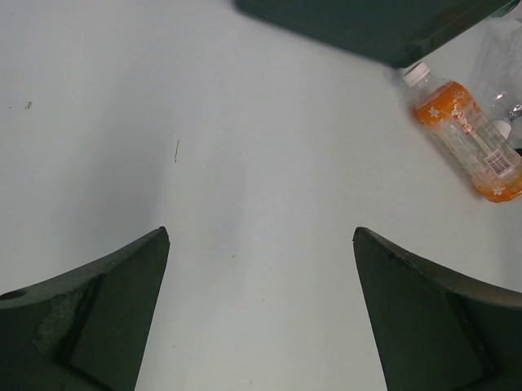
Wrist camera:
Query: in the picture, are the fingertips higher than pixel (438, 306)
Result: Yes.
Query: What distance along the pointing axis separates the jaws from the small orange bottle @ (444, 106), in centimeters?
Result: 26.1 cm more.
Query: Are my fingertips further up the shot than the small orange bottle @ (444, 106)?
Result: No.
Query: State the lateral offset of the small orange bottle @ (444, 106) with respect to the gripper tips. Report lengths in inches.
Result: About 9.1 in right.
